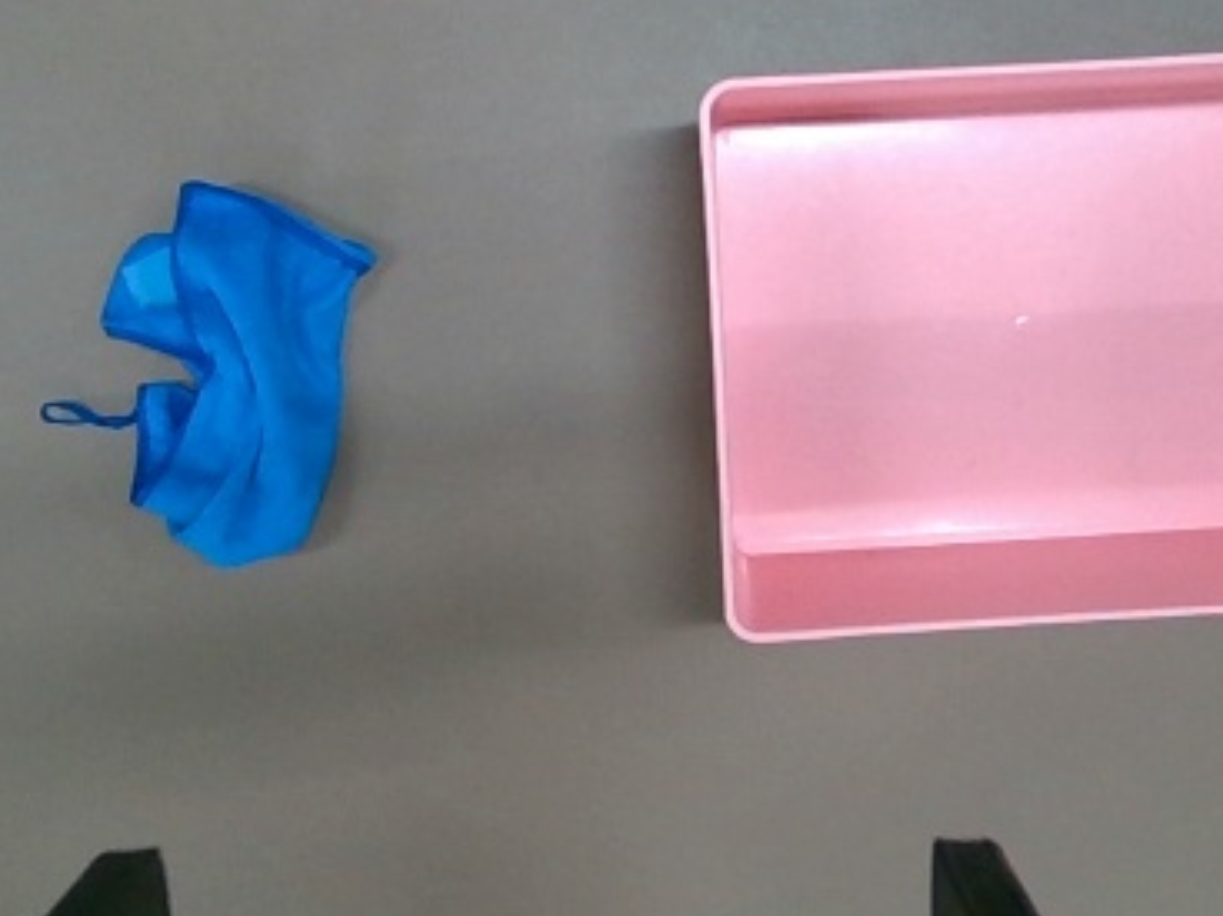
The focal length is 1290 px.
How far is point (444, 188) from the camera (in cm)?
63.6
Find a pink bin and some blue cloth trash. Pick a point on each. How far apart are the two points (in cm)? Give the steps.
Pink bin: at (1084, 341), depth ≈ 64.1 cm
Blue cloth trash: at (241, 291), depth ≈ 62.1 cm
Gap in the image plane ≈ 41.4 cm
Depth gap = 64.1 - 62.1 = 2.0 cm
Straight-line distance = √(gap in the image plane² + depth gap²) = √(41.4² + 2.0²) = 41.4 cm
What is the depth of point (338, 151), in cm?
63.4
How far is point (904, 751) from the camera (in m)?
0.68
